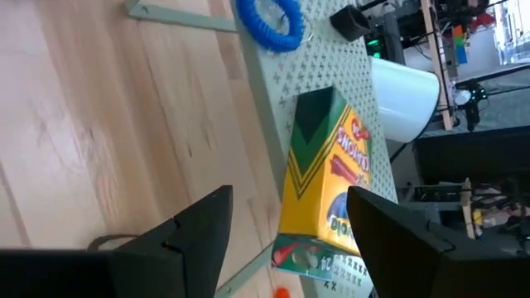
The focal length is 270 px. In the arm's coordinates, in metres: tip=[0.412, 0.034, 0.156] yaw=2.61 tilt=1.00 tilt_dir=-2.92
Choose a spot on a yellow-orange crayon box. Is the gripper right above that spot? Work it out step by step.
Yellow-orange crayon box: pixel (328, 161)
Spot straight below the gripper: (119, 207)
Error right in the image ≈ 0.047 m
Error up in the image ≈ 0.023 m
Image right, in the arm's axes = (cos(yaw), sin(yaw)) = (cos(2.61), sin(2.61)) = (-0.862, 0.507)
Image up, in the arm's axes = (-sin(yaw), cos(yaw)) = (-0.507, -0.862)
Move = error right · image right + error up · image up = 0.047 · (-0.862, 0.507) + 0.023 · (-0.507, -0.862) = (-0.052, 0.004) m
Target = tip + move = (0.412, 0.034) + (-0.052, 0.004) = (0.360, 0.038) m
Distance to move = √((-0.052)² + 0.004²) = 0.052 m
Lined up (within 0.02 m)? 0.052 ≥ 0.02, so no
